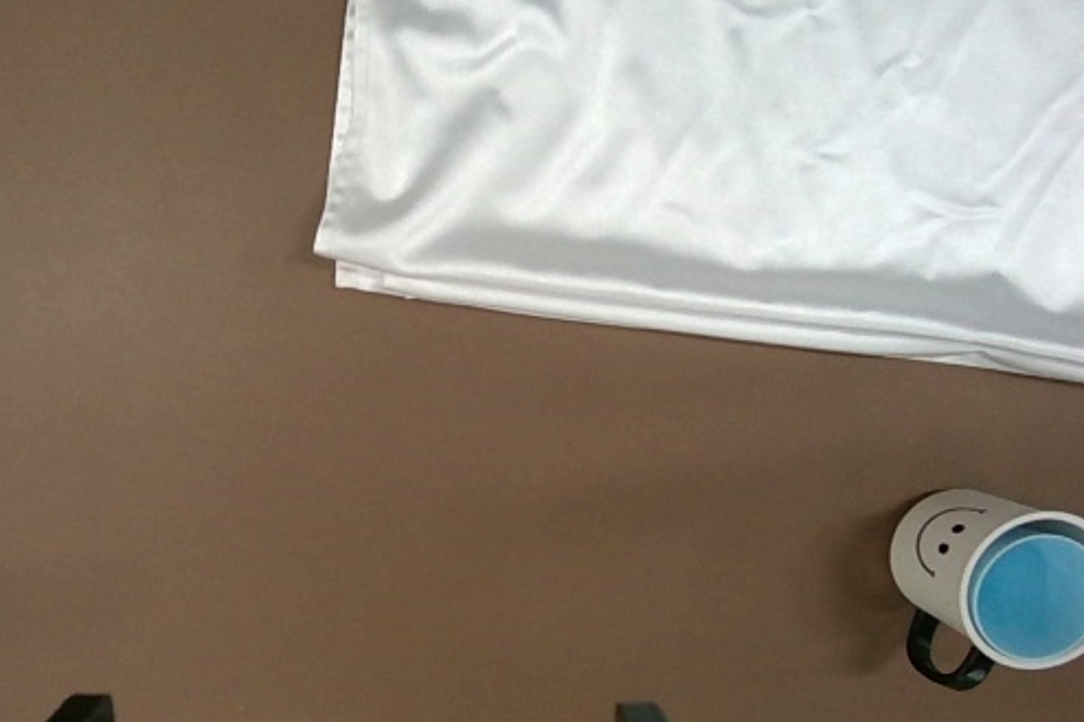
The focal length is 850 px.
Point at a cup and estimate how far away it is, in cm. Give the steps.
Pixel: (1019, 576)
Edge pixels: (991, 496), (1023, 668)
Size in pixels = sqrt((1023 - 991)^2 + (668 - 496)^2) = 175 px
Physical size ≈ 10.3 cm
Distance from the camera = focal length * physical size / size in pixels = 850 * 10.3 / 175 = 50.0 cm
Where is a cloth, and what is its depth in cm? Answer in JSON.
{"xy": [771, 113], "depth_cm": 53.4}
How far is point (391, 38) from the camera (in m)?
0.526
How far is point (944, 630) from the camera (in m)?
0.581
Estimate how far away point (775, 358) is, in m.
0.557
